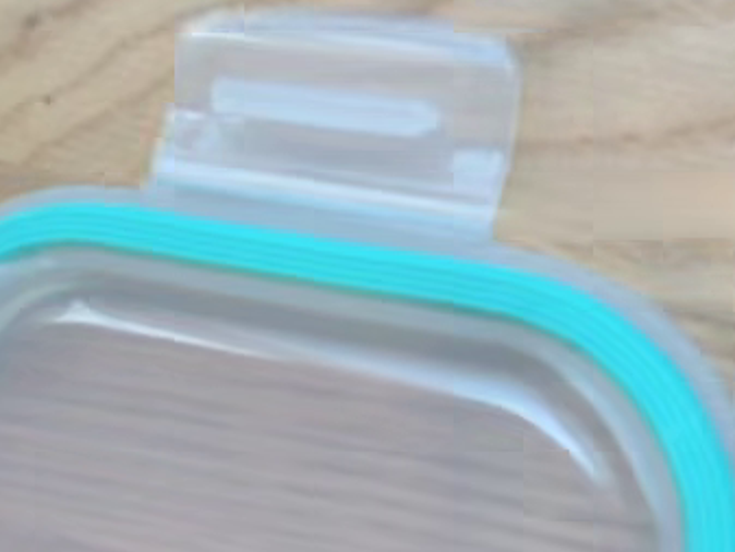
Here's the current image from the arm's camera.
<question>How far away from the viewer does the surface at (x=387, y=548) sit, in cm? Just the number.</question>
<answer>17.0</answer>
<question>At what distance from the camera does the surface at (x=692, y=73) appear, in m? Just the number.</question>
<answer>0.162</answer>
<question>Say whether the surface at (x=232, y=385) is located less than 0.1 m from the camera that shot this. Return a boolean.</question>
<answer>False</answer>
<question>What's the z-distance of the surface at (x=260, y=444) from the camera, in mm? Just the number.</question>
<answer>176</answer>
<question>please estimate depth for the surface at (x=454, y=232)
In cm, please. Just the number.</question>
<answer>16.9</answer>
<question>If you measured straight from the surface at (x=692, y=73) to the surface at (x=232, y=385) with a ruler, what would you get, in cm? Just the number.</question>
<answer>7.2</answer>
